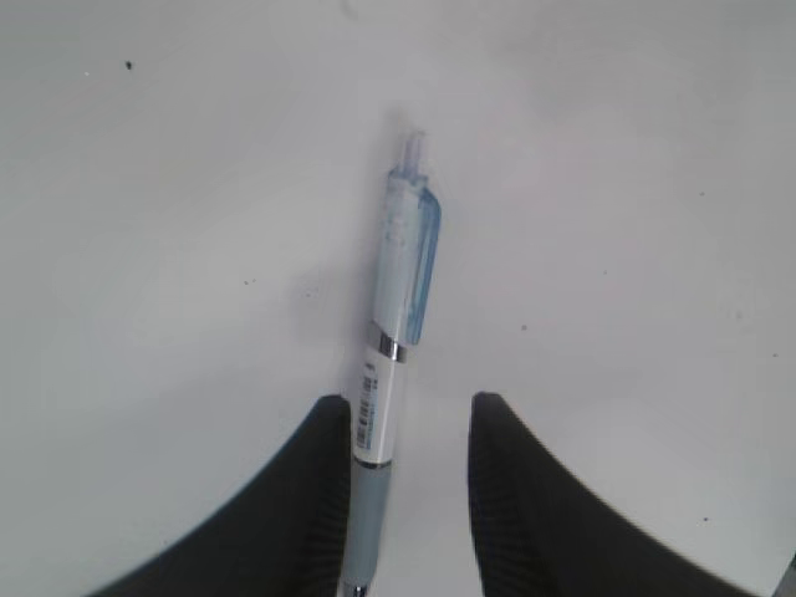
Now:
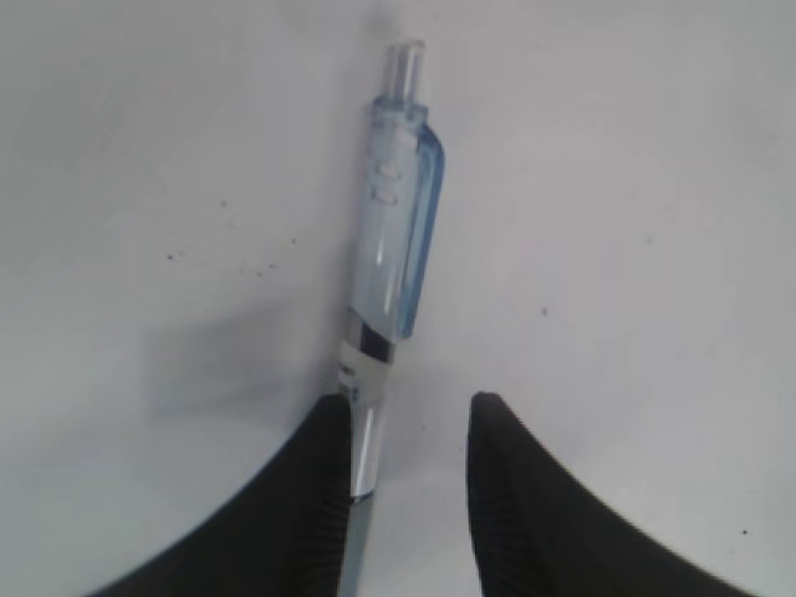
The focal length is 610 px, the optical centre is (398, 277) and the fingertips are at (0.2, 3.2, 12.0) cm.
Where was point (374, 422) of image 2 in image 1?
[391, 406]
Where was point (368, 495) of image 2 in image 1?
[388, 463]
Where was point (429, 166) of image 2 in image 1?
[429, 216]
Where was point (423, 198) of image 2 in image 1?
[426, 239]
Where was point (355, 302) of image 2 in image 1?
[375, 316]
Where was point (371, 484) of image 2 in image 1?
[389, 455]
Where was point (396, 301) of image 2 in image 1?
[405, 318]
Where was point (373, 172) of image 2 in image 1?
[387, 221]
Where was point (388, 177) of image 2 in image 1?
[398, 225]
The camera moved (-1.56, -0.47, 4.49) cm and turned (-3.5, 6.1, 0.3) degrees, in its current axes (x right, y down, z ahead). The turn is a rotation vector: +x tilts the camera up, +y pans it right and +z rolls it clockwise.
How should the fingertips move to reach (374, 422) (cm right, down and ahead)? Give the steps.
In image 1: (391, 406)
Lens distortion: small
With the camera's turn undone = (391, 406) rotated by (3.5, -6.1, -0.3) degrees = (327, 368)
Parallax in y = 368 - 422 = -54 px
Pixels from centre = 368 - 277 = 91 px
Depth = (focal length × move down - pixels from centre × move ahead) / parallax = (610 × (-0.47) - 91 × 4.49) / (-54) = (-286.7 - 408.59) / (-54) = -695.29 / (-54) = 12.9 cm
Right of the camera = (x - centre x) × depth / focal length = (374 - 398) × 12.9 / 610 = -0.5 cm
Down from the camera = (y - centre y) × depth / focal length = (422 - 277) × 12.9 / 610 = 3.1 cm
From the fingertips = (right, down, depth) - fingertips = (-0.5, 3.1, 12.9) - (0.2, 3.2, 12.0) = (-0.7, -0.1, 0.9) cm
Between the fingers? maybe
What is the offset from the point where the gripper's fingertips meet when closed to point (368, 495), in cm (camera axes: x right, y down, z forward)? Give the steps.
In image 1: (388, 463)
Lens distortion: small
With the camera's turn undone = (388, 463) rotated by (3.5, -6.1, -0.3) degrees = (324, 424)
Parallax in y = 424 - 495 = -71 px
Pixels from centre = 424 - 277 = 147 px
Depth = (focal length × move down - pixels from centre × move ahead) / parallax = (610 × (-0.47) - 147 × 4.49) / (-71) = (-286.7 - 660.03) / (-71) = -946.73 / (-71) = 13.3 cm
Right of the camera = (x - centre x) × depth / focal length = (368 - 398) × 13.3 / 610 = -0.7 cm
Down from the camera = (y - centre y) × depth / focal length = (495 - 277) × 13.3 / 610 = 4.8 cm
From the fingertips = (right, down, depth) - fingertips = (-0.7, 4.8, 13.3) - (0.2, 3.2, 12.0) = (-0.9, 1.6, 1.3) cm
Between the fingers? no
